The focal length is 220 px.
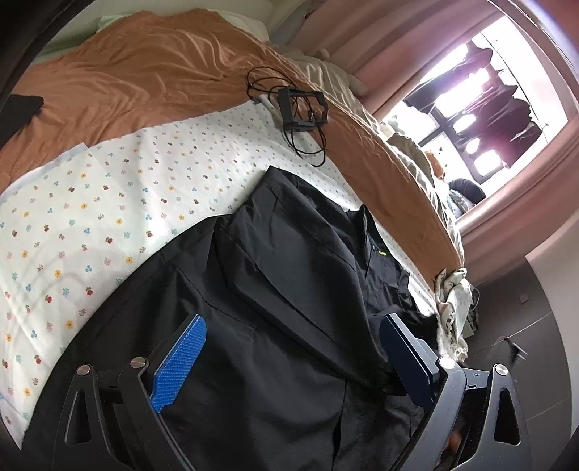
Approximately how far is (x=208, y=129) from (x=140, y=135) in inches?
5.60

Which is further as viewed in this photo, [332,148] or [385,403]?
[332,148]

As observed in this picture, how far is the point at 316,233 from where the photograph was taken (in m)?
0.36

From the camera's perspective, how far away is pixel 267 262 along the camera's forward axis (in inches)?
10.28

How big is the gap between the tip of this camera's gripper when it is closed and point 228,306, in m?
0.10

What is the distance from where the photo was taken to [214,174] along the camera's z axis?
0.988 feet

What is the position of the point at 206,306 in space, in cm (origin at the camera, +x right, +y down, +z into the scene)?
(-7.7, 4.9, 18.5)

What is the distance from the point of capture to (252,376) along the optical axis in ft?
0.56

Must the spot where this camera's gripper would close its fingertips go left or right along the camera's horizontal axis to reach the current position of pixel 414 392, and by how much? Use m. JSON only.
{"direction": "right", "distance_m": 0.052}

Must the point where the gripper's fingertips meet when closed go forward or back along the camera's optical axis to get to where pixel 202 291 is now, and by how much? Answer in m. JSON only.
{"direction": "forward", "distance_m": 0.061}

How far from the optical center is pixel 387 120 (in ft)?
4.30

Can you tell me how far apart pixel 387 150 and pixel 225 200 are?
0.58m

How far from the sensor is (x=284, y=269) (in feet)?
0.91

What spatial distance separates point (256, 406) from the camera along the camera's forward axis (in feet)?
0.51

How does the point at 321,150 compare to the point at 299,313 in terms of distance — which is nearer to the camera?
the point at 299,313

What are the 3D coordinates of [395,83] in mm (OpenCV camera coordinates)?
(604, -979, 903)

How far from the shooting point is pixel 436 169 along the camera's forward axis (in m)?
1.66

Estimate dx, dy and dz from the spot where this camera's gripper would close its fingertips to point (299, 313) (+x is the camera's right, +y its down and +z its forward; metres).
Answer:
(0.009, 0.040, 0.128)

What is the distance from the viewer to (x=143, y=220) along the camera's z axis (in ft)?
0.63

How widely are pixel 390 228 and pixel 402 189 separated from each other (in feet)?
0.46

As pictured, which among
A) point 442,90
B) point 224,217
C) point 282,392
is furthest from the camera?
point 442,90

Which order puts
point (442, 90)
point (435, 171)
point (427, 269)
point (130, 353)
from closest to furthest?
point (130, 353) < point (427, 269) < point (442, 90) < point (435, 171)

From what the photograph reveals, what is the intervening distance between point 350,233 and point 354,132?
0.35 m

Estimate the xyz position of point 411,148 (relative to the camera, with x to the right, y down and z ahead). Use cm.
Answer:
(57.7, -49.6, 86.2)

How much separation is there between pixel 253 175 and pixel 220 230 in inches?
6.70

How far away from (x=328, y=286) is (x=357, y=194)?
1.322 ft

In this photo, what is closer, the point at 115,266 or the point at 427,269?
the point at 115,266
